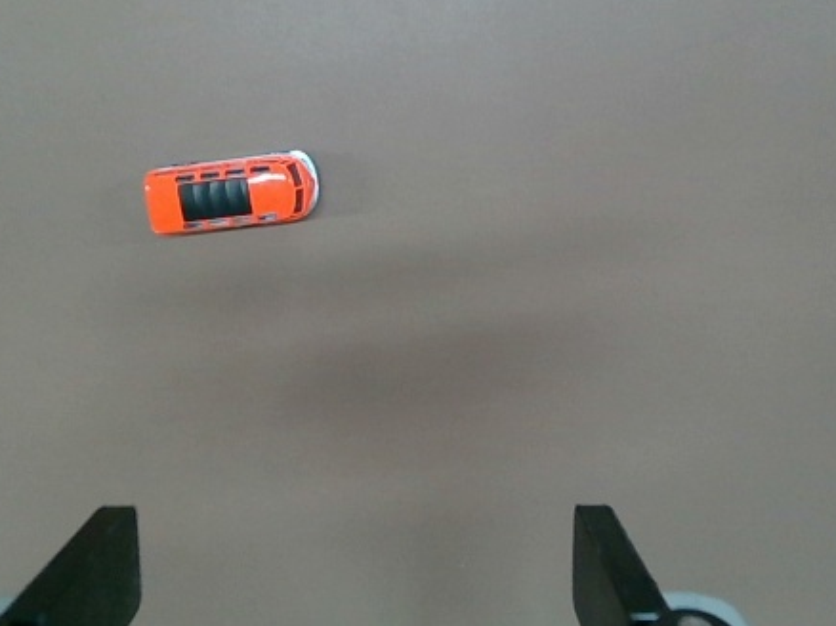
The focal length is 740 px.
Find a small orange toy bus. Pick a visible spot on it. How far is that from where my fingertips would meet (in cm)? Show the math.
Where the fingertips would meet: pixel (358, 518), depth ~ 16.4 cm
Small orange toy bus: pixel (197, 197), depth ~ 53.4 cm
Forward = object depth - fingertip depth = 53.4 - 16.4 = 37.0 cm
Right of the fingertips ~ -13.9 cm
Down from the fingertips ~ -9.2 cm
Straight-line distance = sqrt(forward**2 + right**2 + down**2) = sqrt(37.0**2 + (-13.9)**2 + (-9.2)**2) = 40.6 cm
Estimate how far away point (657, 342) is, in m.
0.610
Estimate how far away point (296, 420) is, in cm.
62.3
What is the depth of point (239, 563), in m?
0.649
